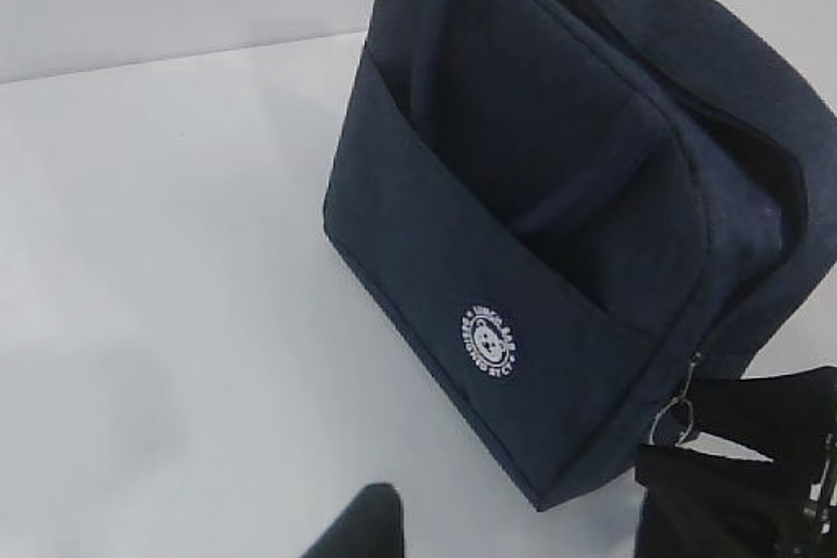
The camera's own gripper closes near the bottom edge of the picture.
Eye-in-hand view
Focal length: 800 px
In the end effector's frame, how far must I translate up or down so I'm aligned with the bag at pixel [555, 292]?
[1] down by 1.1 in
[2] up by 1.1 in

1

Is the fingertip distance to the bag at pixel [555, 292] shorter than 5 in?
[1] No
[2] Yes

1

